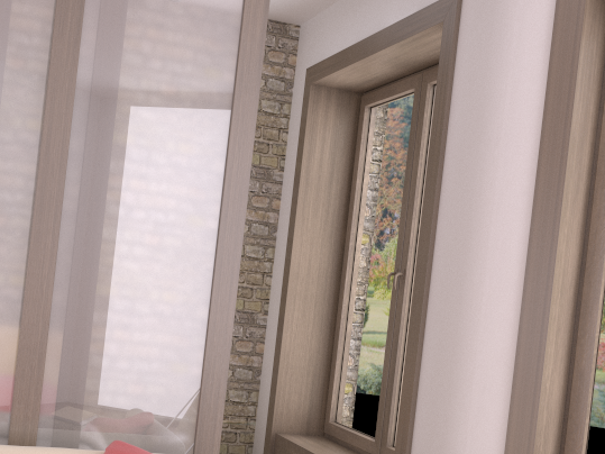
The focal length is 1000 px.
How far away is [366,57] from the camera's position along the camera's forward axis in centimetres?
572

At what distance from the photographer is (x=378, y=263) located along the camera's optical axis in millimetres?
6060

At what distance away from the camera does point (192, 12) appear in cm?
383

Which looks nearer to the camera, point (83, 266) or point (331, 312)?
point (83, 266)

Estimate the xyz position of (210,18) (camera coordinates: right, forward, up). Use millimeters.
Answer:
(-353, 3859, 791)

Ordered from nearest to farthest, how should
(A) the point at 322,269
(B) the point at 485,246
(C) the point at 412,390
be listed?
1. (B) the point at 485,246
2. (C) the point at 412,390
3. (A) the point at 322,269

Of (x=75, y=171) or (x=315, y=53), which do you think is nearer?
(x=75, y=171)

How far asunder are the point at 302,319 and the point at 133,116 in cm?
299

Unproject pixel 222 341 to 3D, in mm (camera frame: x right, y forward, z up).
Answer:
(-309, 3823, -441)

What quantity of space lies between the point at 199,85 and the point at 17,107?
2.24 ft

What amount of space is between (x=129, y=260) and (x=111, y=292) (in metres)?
0.14

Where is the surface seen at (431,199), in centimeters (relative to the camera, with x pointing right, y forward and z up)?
(60, 472, 13)

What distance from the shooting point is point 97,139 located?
12.1ft

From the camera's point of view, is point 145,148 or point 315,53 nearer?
point 145,148

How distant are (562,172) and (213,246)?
1.44 metres

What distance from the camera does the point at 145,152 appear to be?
3.76 metres

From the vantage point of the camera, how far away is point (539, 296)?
4059 millimetres

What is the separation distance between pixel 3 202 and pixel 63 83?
0.49m

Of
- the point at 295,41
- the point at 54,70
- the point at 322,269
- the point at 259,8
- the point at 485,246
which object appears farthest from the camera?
the point at 295,41

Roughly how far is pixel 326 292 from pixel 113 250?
2.99 m

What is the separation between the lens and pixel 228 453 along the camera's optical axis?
22.1 ft

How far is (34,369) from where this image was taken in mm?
3576

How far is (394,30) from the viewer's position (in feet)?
17.7
